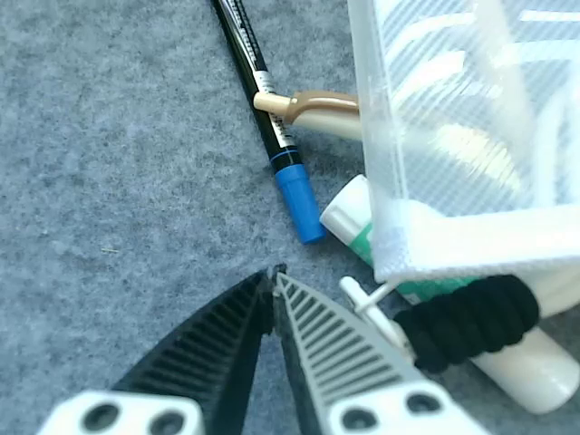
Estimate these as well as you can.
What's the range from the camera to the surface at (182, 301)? about 0.142 m
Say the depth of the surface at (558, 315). about 0.128 m
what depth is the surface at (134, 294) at about 0.146 m
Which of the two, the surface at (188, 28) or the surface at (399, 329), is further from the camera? the surface at (188, 28)
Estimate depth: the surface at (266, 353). about 0.135 m
